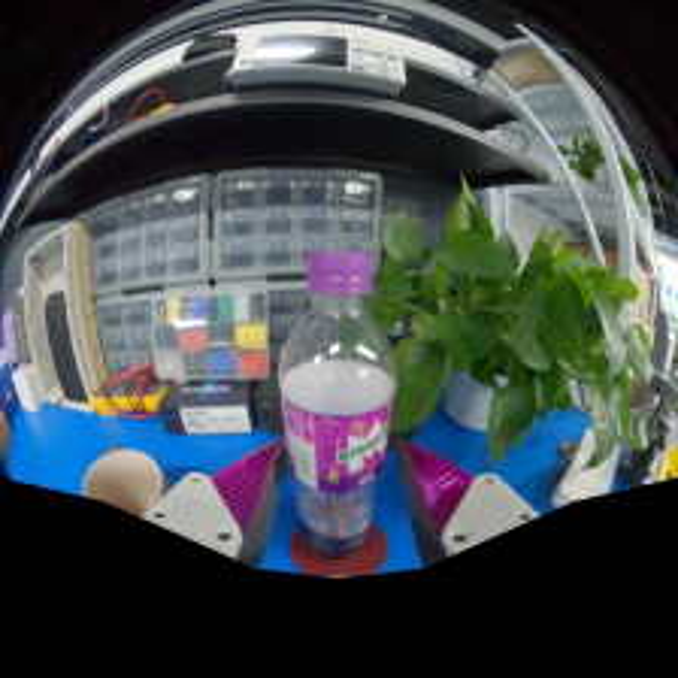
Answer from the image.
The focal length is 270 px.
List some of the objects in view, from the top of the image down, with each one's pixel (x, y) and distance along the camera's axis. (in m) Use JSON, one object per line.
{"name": "colorful component box", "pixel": [219, 334], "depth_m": 0.361}
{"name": "plastic bottle", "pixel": [337, 370], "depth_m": 0.107}
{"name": "black small box", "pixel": [216, 407], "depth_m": 0.316}

